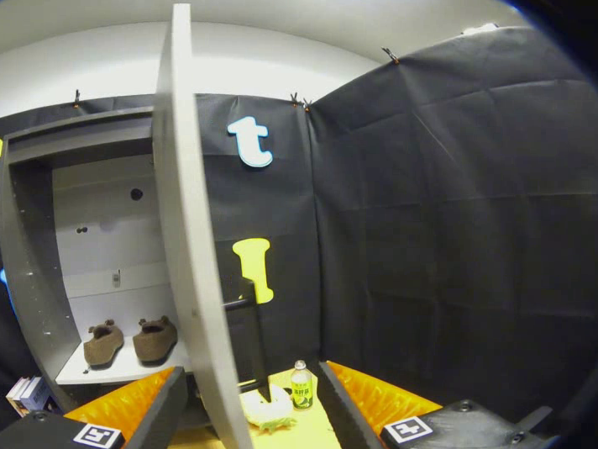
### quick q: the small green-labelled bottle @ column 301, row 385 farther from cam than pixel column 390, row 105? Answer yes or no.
No

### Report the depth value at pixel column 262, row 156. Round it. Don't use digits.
One hundred eleven centimetres

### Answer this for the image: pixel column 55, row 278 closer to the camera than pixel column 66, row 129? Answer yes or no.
No

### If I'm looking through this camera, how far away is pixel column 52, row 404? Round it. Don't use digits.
Thirty-five centimetres

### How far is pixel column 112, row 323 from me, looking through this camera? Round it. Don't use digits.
Fifty-nine centimetres

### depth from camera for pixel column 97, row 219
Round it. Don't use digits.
Sixty-two centimetres

